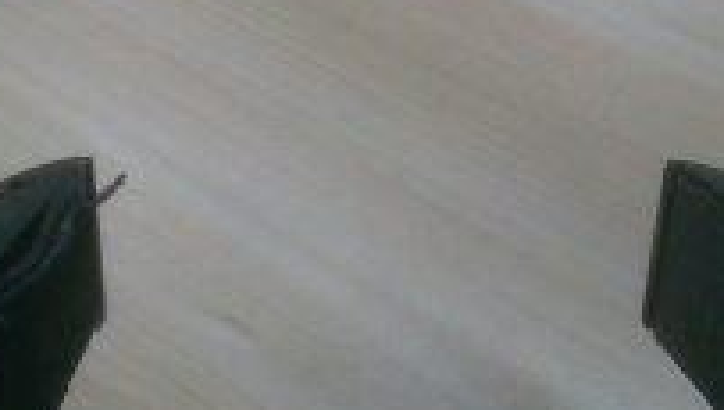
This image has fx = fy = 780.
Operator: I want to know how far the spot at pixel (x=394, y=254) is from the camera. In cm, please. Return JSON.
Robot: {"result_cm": 14.1}
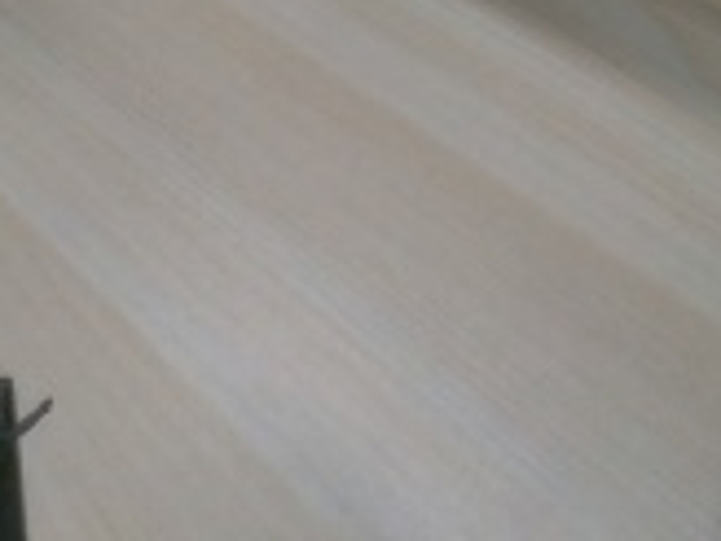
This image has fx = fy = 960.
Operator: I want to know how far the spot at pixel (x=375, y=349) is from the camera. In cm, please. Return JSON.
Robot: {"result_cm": 18.6}
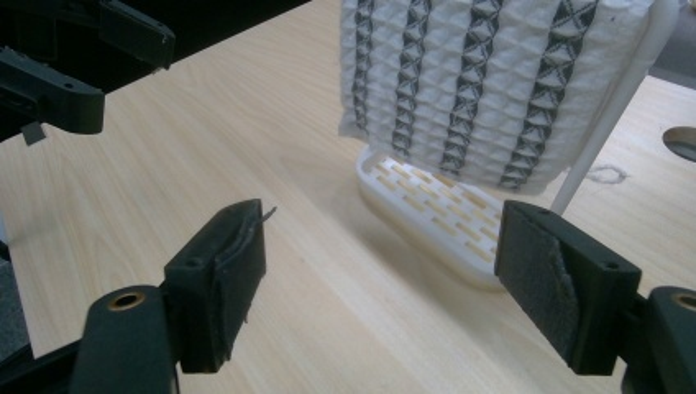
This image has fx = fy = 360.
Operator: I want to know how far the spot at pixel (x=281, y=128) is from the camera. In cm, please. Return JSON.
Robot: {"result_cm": 38.7}
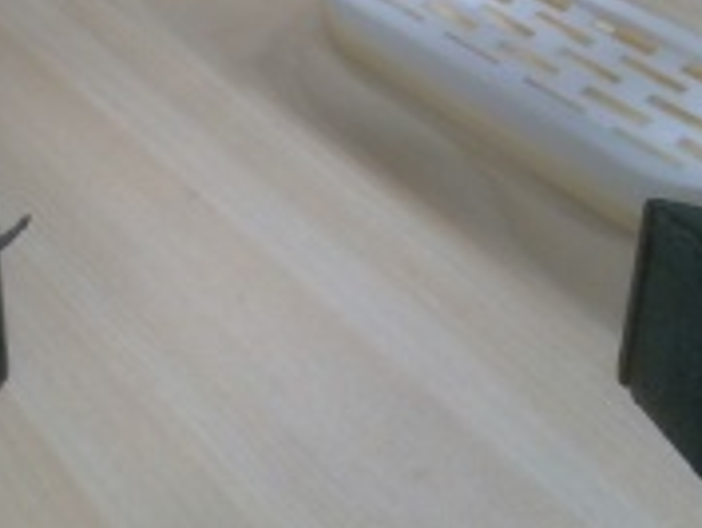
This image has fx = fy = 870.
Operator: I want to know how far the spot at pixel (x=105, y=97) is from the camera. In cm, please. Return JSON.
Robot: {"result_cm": 29.0}
